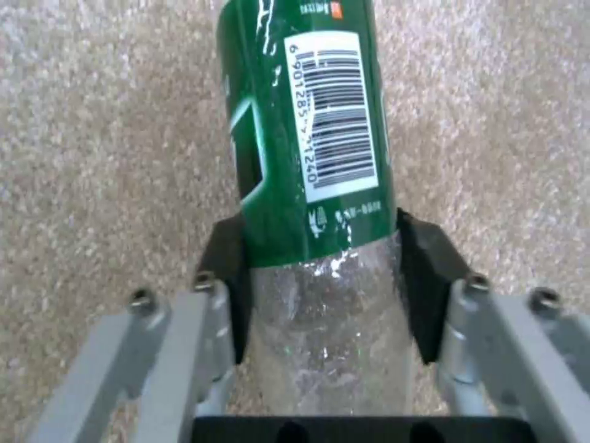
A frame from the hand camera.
What distance separates the point at (x=500, y=88) from the camera? Tell me briefly. Answer: Estimated at 0.210 meters.
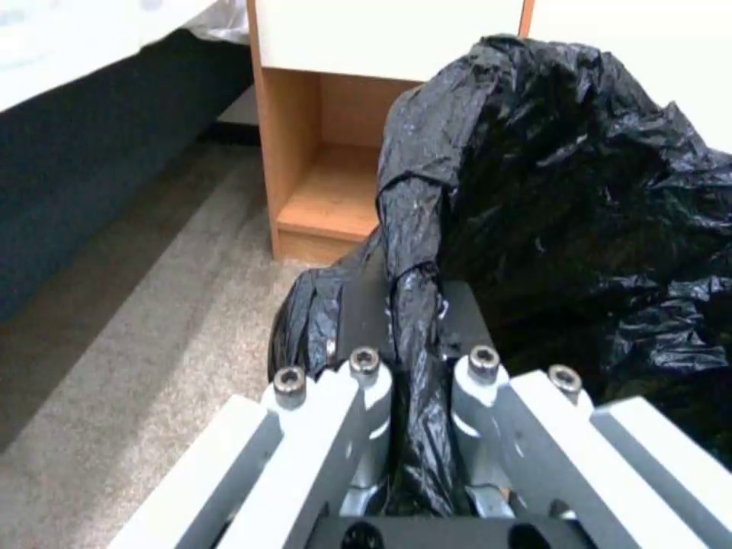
What distance separates the point at (x=80, y=125) from the camera? Tell me briefly. Answer: Estimated at 0.411 meters.
